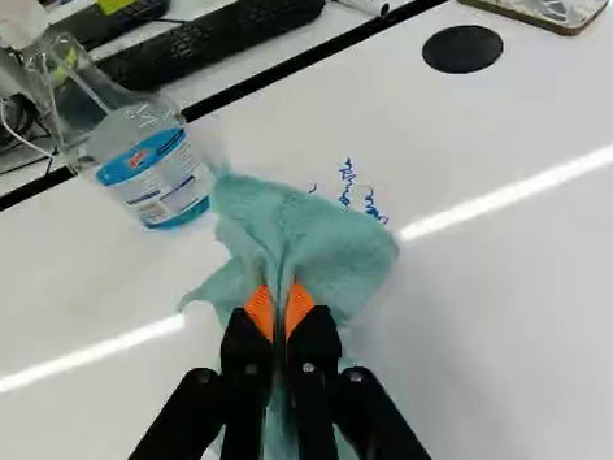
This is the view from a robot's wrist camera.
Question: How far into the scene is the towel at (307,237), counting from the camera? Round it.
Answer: 17 centimeters

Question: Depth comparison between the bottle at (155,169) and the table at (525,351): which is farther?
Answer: the bottle

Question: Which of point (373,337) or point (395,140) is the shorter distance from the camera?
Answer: point (373,337)

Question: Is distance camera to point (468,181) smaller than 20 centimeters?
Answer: no

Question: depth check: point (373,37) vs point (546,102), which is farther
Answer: point (373,37)

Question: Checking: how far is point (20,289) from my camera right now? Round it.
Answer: 36 centimeters

